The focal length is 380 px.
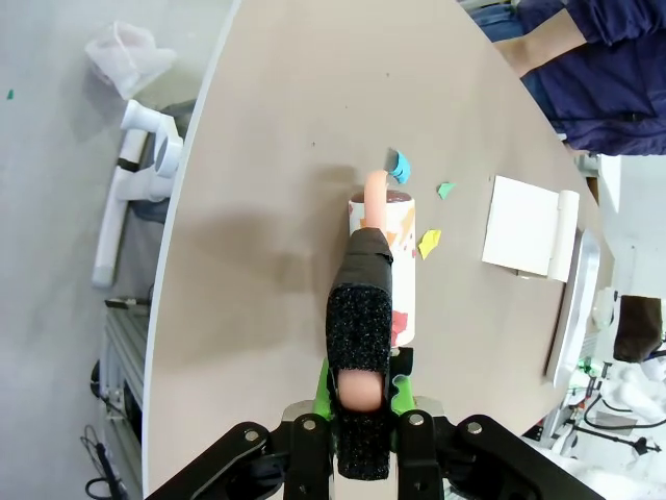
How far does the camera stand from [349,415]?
10.5 centimetres

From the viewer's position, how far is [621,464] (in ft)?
7.600

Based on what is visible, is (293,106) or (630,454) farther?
(630,454)

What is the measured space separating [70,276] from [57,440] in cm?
46.8

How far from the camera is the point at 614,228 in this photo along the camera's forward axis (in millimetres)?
3084

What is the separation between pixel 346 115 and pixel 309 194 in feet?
0.211

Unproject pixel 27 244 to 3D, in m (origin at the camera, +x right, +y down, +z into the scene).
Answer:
(-0.728, -0.027, 0.688)

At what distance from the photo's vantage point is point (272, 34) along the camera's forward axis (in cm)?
20.4

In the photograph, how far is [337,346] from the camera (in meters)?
0.101

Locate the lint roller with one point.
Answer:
(387, 260)

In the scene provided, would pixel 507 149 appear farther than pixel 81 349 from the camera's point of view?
No

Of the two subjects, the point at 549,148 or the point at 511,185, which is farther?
the point at 549,148

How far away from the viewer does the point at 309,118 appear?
23.2 centimetres

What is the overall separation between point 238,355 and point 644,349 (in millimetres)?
932

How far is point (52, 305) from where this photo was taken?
0.745m

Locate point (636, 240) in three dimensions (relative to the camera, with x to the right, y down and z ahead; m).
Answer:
(2.999, -0.154, 2.883)

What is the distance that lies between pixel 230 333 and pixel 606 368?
2863mm

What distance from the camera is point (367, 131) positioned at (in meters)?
0.267
